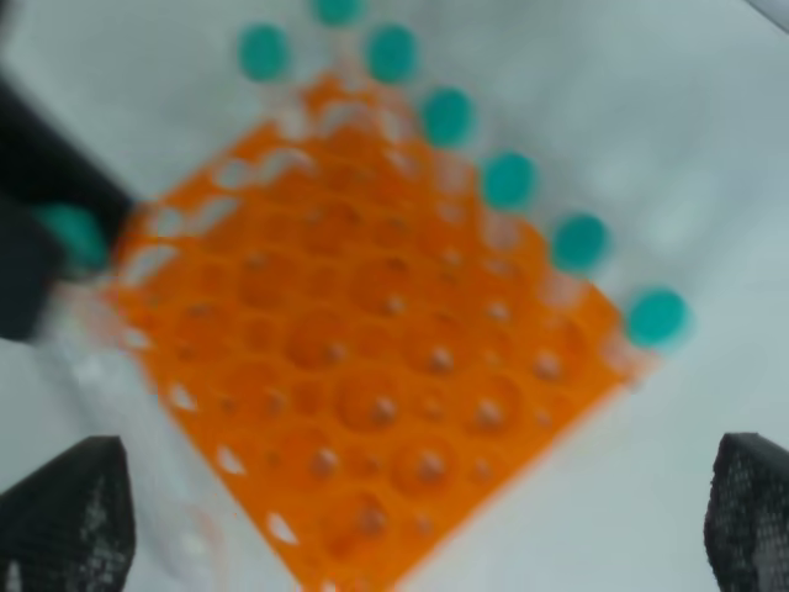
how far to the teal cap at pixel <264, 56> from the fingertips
Around 34.6 cm to the teal cap at pixel <264, 56>.
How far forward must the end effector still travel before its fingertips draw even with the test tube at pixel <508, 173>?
That'd be 26.4 cm.
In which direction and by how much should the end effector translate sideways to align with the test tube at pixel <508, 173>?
Approximately 5.4 cm right.
